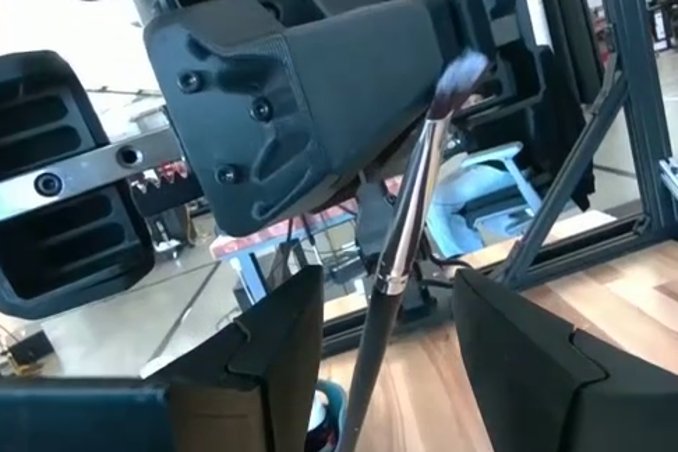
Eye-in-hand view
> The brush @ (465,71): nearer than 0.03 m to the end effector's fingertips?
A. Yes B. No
B. No
